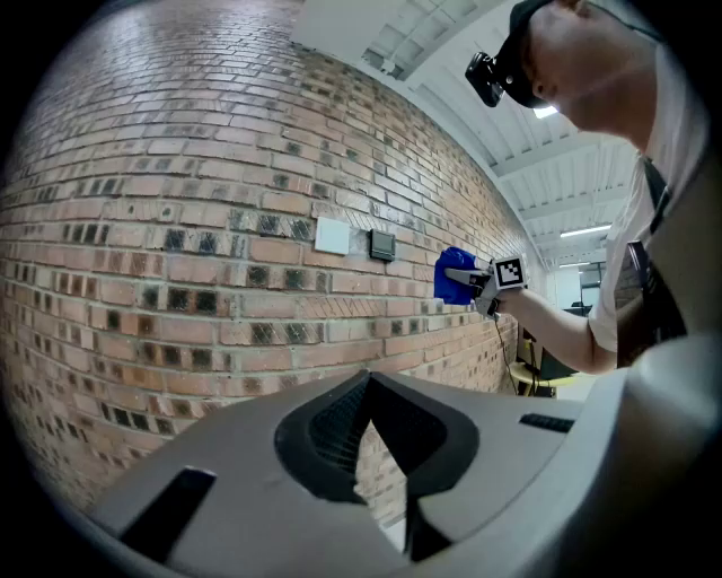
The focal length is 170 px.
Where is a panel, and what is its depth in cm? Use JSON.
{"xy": [384, 244], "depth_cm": 49.4}
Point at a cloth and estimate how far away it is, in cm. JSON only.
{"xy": [452, 292], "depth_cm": 38.5}
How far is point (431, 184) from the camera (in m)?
0.68
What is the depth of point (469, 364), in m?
0.78
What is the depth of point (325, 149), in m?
0.42
